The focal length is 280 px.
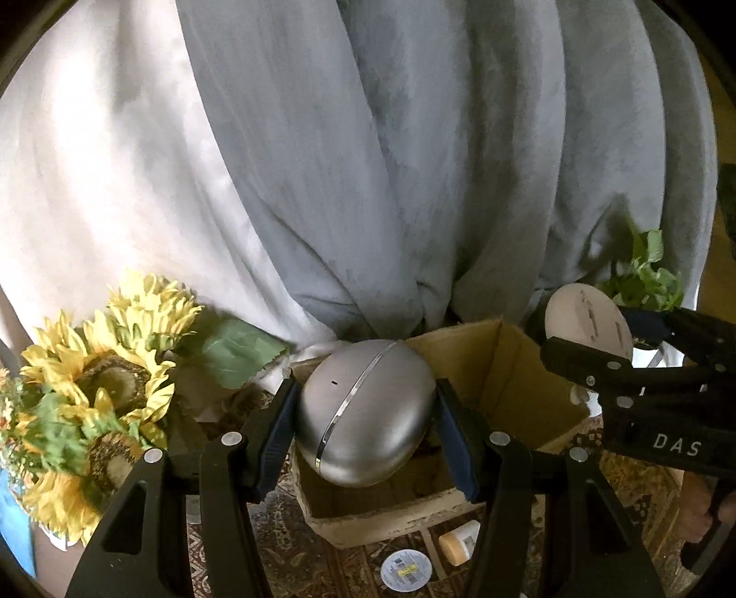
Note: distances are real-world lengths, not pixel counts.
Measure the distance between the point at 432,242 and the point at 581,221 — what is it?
0.725ft

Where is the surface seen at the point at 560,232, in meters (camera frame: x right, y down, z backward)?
(0.267, -0.111, -0.308)

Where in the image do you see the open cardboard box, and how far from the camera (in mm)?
(520, 382), 263 mm

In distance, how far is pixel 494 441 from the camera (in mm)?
70

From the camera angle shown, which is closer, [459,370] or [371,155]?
[371,155]

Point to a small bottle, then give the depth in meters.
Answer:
(460, 536), 0.192 meters

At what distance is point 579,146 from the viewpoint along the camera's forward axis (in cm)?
21.4

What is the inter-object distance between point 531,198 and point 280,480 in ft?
1.308

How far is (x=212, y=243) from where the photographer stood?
226mm

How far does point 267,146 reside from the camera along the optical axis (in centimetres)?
18.4

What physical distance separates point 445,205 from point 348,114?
0.128 metres

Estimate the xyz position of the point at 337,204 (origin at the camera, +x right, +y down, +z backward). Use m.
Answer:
(-0.021, -0.083, -0.205)

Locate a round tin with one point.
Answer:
[405,564]

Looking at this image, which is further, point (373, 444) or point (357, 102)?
point (357, 102)

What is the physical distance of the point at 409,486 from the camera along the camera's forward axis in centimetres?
27.0

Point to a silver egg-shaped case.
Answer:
(364, 412)

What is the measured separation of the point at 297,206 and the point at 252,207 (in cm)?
8.7

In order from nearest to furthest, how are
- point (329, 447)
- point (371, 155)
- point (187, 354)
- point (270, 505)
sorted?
point (329, 447), point (371, 155), point (187, 354), point (270, 505)

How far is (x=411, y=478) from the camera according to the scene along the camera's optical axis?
10.93 inches

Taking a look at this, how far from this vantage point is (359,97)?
0.499 ft

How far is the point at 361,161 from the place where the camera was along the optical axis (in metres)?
0.183
